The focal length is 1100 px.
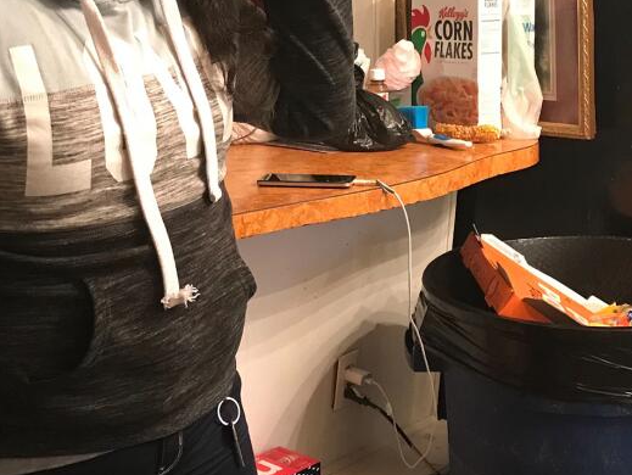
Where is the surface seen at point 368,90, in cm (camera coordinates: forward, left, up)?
(215, -10, 29)

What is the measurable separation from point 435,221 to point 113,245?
160cm

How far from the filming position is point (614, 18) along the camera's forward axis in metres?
2.21

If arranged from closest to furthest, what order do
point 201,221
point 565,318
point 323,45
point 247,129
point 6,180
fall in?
1. point 6,180
2. point 201,221
3. point 323,45
4. point 565,318
5. point 247,129

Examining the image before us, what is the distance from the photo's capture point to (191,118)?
3.49 feet

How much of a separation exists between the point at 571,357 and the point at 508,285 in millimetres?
181

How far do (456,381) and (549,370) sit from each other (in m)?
0.23

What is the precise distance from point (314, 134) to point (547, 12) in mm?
1038

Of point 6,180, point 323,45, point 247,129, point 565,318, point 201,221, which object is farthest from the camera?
point 247,129

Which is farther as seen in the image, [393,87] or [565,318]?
[393,87]

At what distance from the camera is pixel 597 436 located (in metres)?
1.74

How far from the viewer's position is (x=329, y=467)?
2.37m

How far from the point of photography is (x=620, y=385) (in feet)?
5.52

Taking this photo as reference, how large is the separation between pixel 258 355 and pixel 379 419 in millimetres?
447

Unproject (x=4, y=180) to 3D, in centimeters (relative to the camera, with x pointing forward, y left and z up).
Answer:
(90, 26, 5)

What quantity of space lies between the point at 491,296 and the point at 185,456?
0.88 metres

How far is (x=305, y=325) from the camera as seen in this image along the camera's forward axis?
2.21 m

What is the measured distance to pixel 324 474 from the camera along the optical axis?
2.35 meters

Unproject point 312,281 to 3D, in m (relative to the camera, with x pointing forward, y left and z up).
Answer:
(2.20, 0.01, -0.09)

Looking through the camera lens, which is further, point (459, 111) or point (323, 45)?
point (459, 111)

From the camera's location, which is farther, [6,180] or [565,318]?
[565,318]

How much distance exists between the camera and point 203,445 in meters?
1.11

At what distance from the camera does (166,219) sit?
1.02 meters
